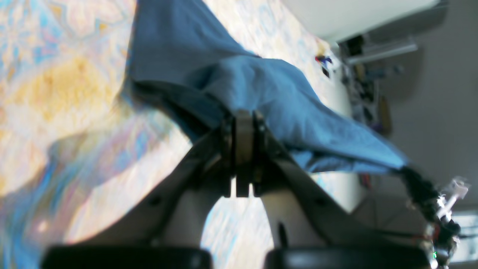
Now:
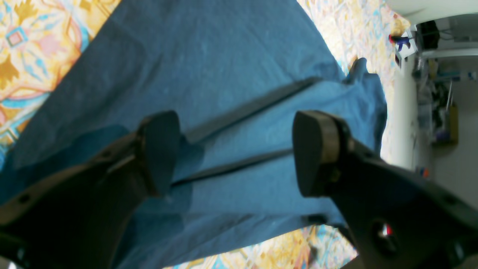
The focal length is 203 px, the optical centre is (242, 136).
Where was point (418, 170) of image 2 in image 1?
hidden
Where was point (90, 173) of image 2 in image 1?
on the gripper
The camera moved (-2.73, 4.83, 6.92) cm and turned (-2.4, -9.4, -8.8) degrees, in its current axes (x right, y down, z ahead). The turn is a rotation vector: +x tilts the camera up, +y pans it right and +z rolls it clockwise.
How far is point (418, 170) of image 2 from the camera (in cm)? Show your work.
In image 1: hidden, so can't triangulate
Estimated depth: about 113.0 cm
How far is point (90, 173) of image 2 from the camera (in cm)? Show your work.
In image 1: it moves with the camera, so can't triangulate
Estimated depth: about 6.2 cm
